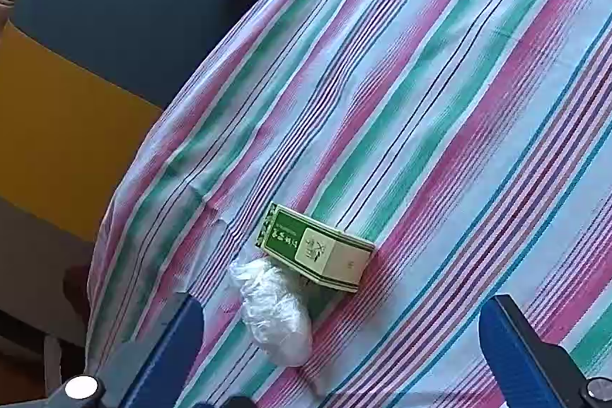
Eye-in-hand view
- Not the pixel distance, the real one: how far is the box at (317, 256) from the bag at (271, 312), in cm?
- 4.4 cm
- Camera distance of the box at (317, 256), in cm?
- 23.1 cm
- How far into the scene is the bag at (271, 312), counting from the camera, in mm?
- 239 mm
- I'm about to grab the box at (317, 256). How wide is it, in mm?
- 31 mm
